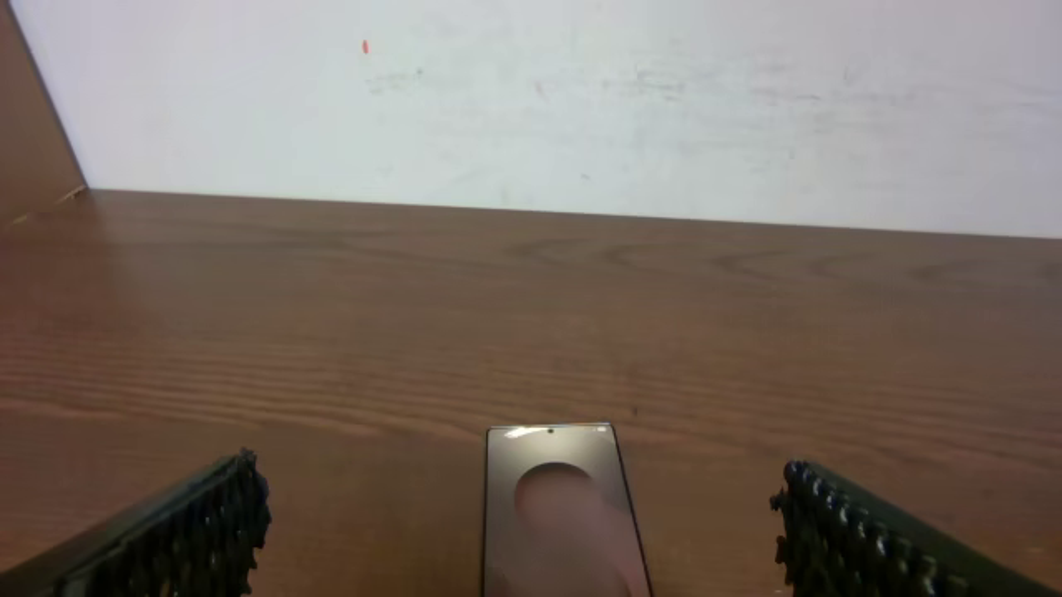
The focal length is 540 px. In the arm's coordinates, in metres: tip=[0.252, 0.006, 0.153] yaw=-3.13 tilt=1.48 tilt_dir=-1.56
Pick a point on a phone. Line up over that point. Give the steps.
Phone: pixel (561, 541)
Spot straight below the gripper: below the picture
Error right in the picture ≈ 0.021 m
Error up in the picture ≈ 0.105 m
Picture right, in the arm's axes = (cos(yaw), sin(yaw)) = (cos(-3.13), sin(-3.13)) = (-1.000, -0.012)
Picture up, in the arm's axes = (-sin(yaw), cos(yaw)) = (0.012, -1.000)
Move = error right × picture right + error up × picture up = 0.021 × (-1.000, -0.012) + 0.105 × (0.012, -1.000) = (-0.020, -0.105) m
Target = tip + move = (0.252, 0.006) + (-0.020, -0.105) = (0.232, -0.099) m
Length of the move = √((-0.020)² + (-0.105)²) = 0.107 m
Lined up before moving (within 0.02 m)? 0.107 ≥ 0.02, so no
